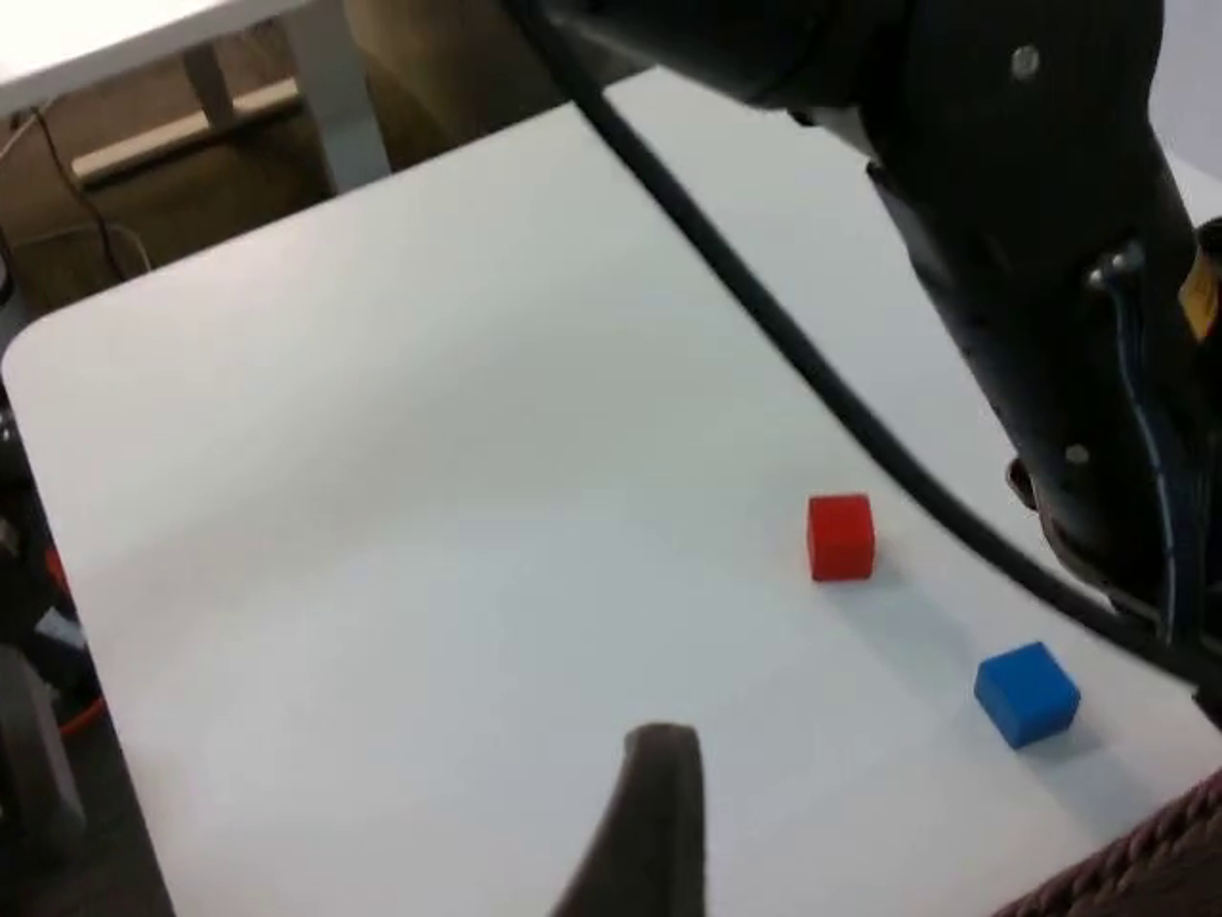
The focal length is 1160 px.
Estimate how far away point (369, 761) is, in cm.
52.2
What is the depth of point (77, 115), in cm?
270.5
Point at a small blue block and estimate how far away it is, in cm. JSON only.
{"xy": [1028, 692], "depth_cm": 48.6}
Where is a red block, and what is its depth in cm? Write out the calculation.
Pixel: (841, 533)
Endpoints: (841, 495), (841, 581)
Span in the image = 581 - 495 = 86 px
Physical span ~ 4.2 cm
Distance from the camera = focal length * physical span / span in the image = 1160 * 4.2 / 86 = 56.7 cm
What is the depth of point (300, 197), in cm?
241.5
